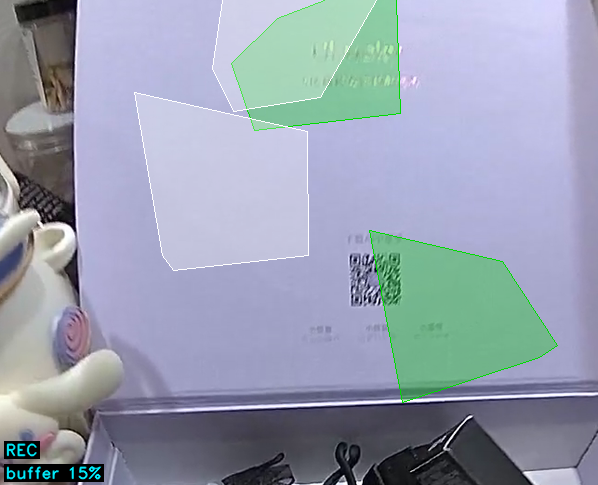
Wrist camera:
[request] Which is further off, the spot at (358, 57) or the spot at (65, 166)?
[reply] the spot at (65, 166)
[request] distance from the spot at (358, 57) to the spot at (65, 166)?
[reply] around 205 millimetres
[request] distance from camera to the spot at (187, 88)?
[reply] around 215 millimetres
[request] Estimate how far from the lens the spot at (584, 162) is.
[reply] around 216 millimetres
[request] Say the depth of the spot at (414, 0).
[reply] around 221 millimetres
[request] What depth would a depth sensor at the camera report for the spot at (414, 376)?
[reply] around 207 millimetres
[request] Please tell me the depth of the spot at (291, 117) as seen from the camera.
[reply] around 215 millimetres
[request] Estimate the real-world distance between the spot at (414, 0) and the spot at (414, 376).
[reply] around 153 millimetres
